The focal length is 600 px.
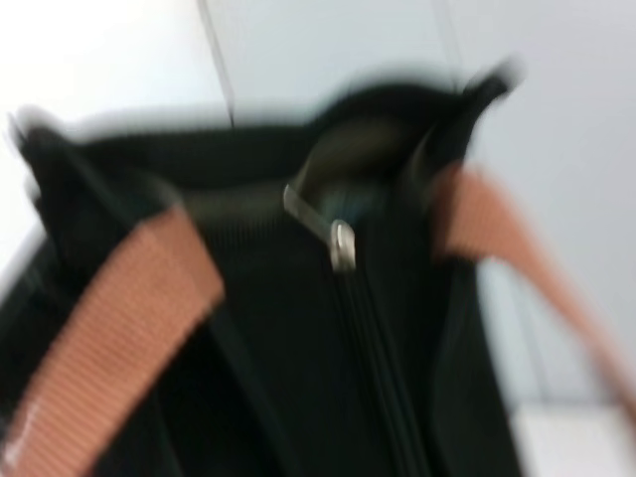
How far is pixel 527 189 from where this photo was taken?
769 millimetres

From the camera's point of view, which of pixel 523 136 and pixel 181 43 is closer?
pixel 523 136

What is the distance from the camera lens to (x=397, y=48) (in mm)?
663

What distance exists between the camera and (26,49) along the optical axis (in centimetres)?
76.0

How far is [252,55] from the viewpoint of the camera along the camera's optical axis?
0.85 metres

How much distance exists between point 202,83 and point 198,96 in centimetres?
2.3

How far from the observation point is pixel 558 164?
72.6 centimetres

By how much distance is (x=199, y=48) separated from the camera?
0.91 meters

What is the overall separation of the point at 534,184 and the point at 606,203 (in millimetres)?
87

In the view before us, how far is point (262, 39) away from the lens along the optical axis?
82.8 cm

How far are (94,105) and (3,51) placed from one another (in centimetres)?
12.0

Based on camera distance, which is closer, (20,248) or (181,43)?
(20,248)

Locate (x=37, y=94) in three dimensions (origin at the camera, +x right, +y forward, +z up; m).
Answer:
(-0.358, 0.757, 0.181)

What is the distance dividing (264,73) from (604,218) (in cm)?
48.1

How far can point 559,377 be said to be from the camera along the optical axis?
79.8 centimetres

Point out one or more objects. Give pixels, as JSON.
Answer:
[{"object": "zipper", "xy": [373, 339]}]

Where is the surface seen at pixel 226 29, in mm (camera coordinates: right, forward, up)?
(-144, 885, 308)
